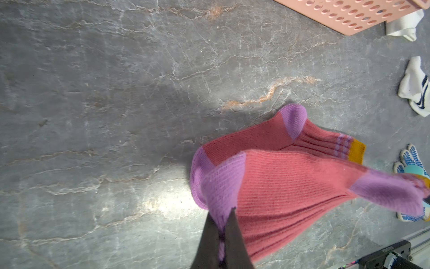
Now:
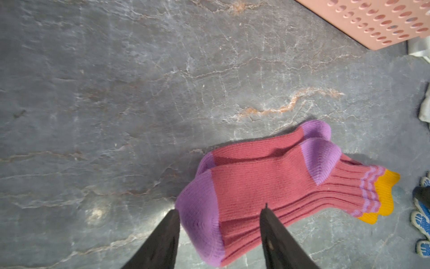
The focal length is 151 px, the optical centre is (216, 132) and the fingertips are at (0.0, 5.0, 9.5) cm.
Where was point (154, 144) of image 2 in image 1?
[151, 138]
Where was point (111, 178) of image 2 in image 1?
[119, 168]
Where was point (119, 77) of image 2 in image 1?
[117, 86]
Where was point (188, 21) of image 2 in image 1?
[171, 30]
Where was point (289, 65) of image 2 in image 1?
[266, 59]
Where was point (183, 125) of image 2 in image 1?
[174, 121]
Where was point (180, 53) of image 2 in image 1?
[166, 60]
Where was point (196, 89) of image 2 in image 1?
[182, 89]
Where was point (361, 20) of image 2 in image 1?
[330, 11]
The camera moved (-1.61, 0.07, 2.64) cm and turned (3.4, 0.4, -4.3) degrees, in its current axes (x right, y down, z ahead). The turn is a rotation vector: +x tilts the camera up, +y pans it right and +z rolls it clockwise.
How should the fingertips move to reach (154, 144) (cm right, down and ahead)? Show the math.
Same point in image 1: (151, 138)
Lens distortion: small
Corrected for the turn = (151, 138) rotated by (-3.4, -0.4, 4.3) degrees = (149, 142)
Disparity in x = 149 − 154 = -5 px, too small to triangulate
Depth ≈ 12.7 cm
Right of the camera = (x − centre x) × depth ÷ focal length = (154 − 216) × 12.7 ÷ 151 = -5.2 cm
Down from the camera = (y − centre y) × depth ÷ focal length = (144 − 132) × 12.7 ÷ 151 = 1.0 cm
Offset = (right, down, depth) − fingertips = (-5.2, 1.0, 12.7) − (0.0, 5.0, 9.5) = (-5.2, -4.0, 3.2) cm
Is that point where the fingertips would close? no
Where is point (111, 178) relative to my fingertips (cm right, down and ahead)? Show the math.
Same point in image 1: (119, 168)
Lens distortion: small
Corrected for the turn = (119, 168) rotated by (-3.4, -0.4, 4.3) degrees = (113, 170)
Disparity in y = 170 − 178 = -8 px, too small to triangulate
Depth ≈ 11.6 cm
Right of the camera ≈ -8.1 cm
Down from the camera ≈ 3.3 cm
Offset = (right, down, depth) − fingertips = (-8.1, 3.3, 11.6) − (0.0, 5.0, 9.5) = (-8.1, -1.7, 2.1) cm
Is that point where the fingertips would close? no
